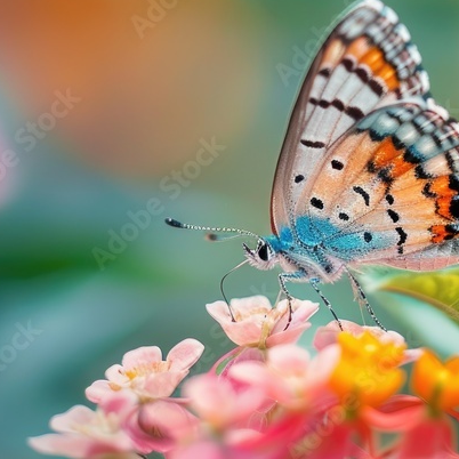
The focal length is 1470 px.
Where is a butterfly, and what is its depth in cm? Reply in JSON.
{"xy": [371, 166], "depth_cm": 10.1}
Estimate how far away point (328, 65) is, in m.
0.10
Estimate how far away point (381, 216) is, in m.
0.10
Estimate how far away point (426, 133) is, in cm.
9.9
